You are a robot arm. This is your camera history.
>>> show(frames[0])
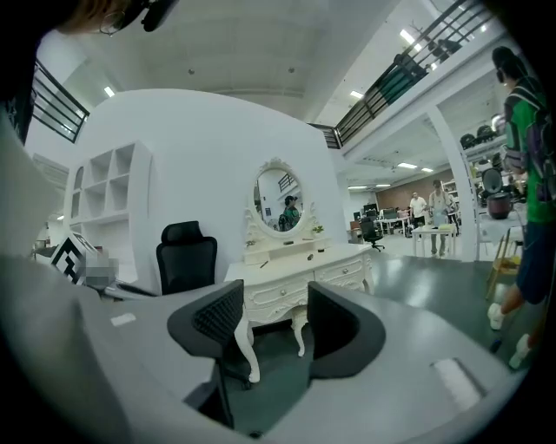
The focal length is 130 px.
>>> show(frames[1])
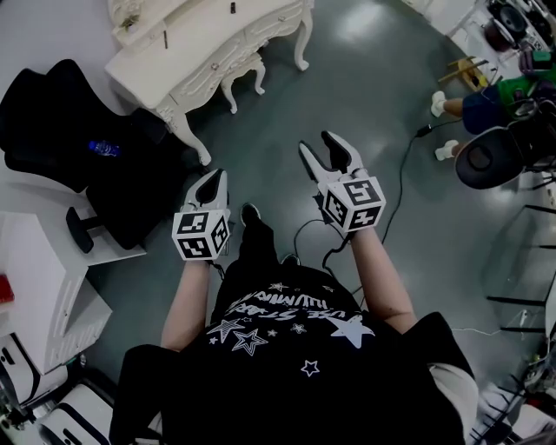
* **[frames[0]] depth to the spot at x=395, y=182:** 4.05m.
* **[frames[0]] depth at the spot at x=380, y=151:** 2.60m.
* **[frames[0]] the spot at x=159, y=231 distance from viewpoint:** 0.91m.
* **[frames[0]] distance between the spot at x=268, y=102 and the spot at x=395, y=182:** 5.34m.
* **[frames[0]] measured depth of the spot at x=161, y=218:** 0.93m.
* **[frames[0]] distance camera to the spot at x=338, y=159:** 3.45m.
